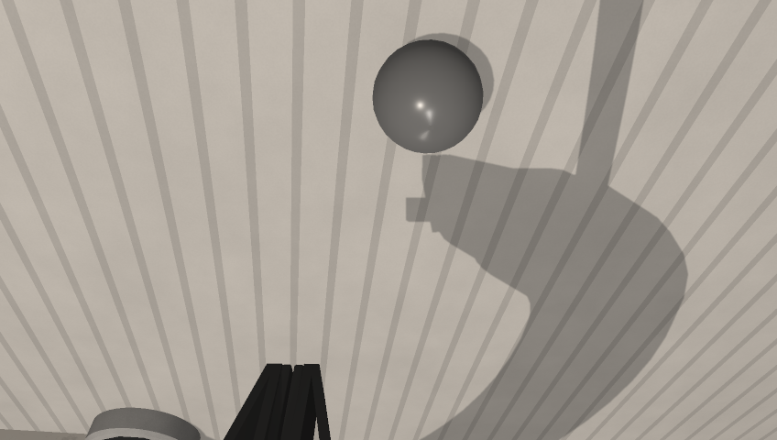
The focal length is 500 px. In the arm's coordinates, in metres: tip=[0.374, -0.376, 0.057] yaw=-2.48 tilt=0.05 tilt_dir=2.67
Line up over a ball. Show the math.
Ball: pixel (427, 96)
Where the gripper would land: (337, 99)
Gap right in the picture ~ 0.036 m
Gap up in the picture ~ 0.022 m
Picture right, in the arm's axes = (cos(yaw), sin(yaw)) = (cos(-2.48), sin(-2.48)) = (-0.789, -0.614)
Picture up, in the arm's axes = (-sin(yaw), cos(yaw)) = (0.614, -0.789)
Move = gap right * picture right + gap up * picture up = 0.036 * (-0.789, -0.614) + 0.022 * (0.614, -0.789) = (-0.015, -0.039) m
Goal = tip + move = (0.374, -0.376) + (-0.015, -0.039) = (0.359, -0.415) m
Length of the move = sqrt((-0.015)**2 + (-0.039)**2) = 0.042 m
Lined up before the move (within 0.02 m)? 0.042 >= 0.02, so no
